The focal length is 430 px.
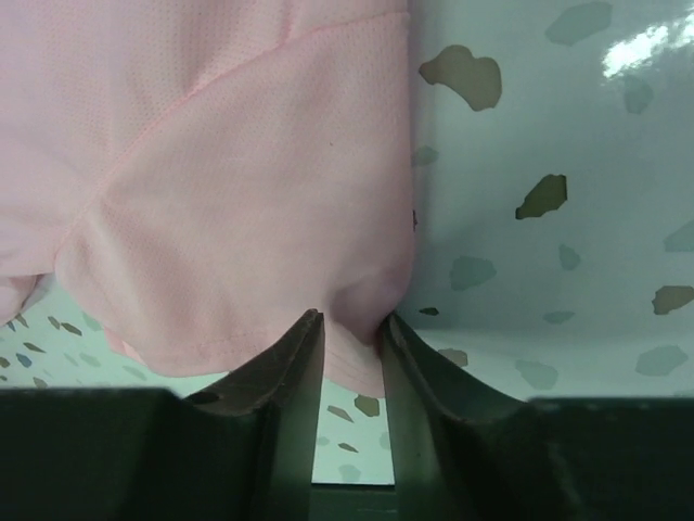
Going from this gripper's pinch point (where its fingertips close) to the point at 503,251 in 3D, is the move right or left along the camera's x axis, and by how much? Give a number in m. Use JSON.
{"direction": "right", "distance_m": 0.043}

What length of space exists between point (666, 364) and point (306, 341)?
0.104 m

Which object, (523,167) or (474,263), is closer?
(523,167)

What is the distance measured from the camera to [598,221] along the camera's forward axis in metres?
0.105

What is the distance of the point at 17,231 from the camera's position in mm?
176

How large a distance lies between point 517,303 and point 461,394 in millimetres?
61

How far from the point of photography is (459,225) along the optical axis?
11.9 centimetres

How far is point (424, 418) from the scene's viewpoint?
5.9 centimetres

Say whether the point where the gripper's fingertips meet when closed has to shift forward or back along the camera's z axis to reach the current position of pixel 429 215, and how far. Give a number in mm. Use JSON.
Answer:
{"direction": "back", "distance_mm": 29}

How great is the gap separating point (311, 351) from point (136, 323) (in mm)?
99

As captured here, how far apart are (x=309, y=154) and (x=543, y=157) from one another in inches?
2.33

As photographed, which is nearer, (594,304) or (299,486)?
(299,486)

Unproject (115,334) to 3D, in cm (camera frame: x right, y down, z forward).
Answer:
(-10.6, 3.0, 18.7)

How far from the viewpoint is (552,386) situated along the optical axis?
142mm

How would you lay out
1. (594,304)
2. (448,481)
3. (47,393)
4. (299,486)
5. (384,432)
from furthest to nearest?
(384,432) → (594,304) → (299,486) → (448,481) → (47,393)

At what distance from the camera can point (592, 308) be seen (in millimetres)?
120

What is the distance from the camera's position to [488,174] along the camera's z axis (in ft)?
0.354

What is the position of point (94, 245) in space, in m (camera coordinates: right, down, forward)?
(-0.096, -0.008, 0.156)

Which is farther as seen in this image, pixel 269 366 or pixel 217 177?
pixel 217 177

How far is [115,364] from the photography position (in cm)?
24.7

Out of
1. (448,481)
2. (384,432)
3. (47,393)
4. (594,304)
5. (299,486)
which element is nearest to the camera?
(47,393)

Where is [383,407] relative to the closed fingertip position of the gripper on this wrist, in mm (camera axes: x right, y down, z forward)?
(13, 42, 33)

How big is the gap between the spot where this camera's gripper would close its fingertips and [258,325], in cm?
3.8

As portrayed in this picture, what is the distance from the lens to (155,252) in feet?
0.503

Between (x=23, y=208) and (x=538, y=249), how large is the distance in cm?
19.4

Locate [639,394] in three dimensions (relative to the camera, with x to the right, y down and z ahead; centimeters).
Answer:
(8.9, 4.0, 13.2)

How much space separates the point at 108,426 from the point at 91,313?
6.75 inches
